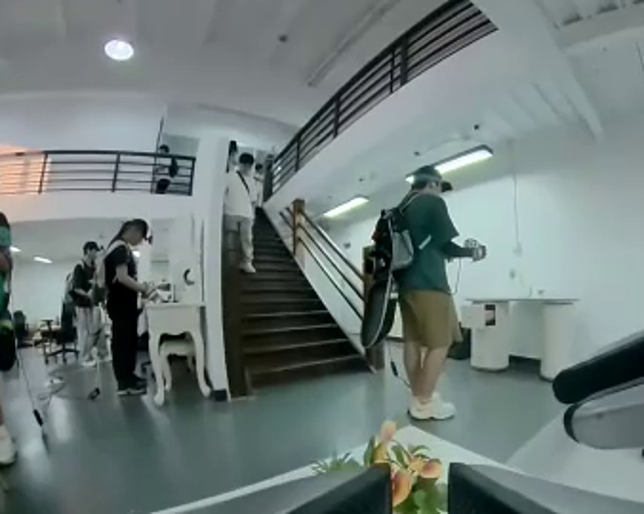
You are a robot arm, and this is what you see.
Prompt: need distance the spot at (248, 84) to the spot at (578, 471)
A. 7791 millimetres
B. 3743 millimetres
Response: A

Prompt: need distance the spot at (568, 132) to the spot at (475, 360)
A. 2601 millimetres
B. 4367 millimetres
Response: A

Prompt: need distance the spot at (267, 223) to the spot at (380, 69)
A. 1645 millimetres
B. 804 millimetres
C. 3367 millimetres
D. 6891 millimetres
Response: C

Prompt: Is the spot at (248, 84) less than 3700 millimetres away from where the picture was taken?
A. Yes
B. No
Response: B

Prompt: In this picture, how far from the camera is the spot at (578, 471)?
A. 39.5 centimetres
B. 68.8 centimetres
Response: B

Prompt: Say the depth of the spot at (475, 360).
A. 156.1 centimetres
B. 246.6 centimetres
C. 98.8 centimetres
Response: B

